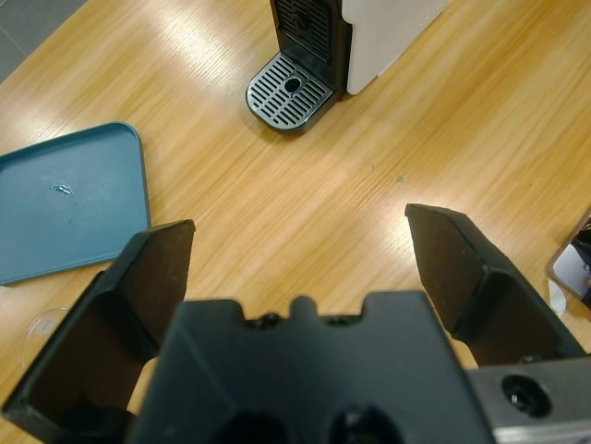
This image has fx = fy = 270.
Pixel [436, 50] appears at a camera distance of 12.9 inches.
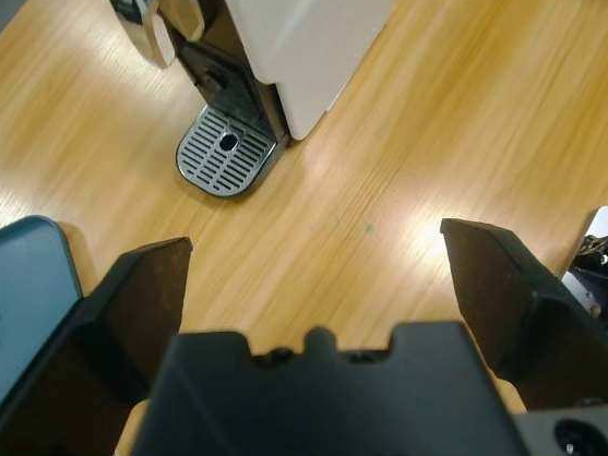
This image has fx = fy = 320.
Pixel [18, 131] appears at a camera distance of 15.3 inches.
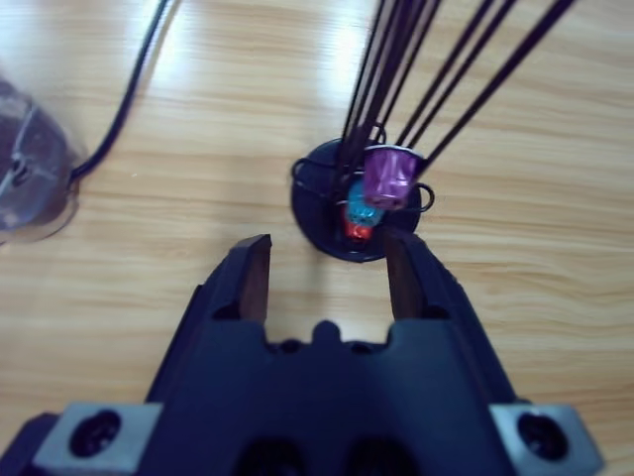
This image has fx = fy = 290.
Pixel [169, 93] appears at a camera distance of 10.0 inches.
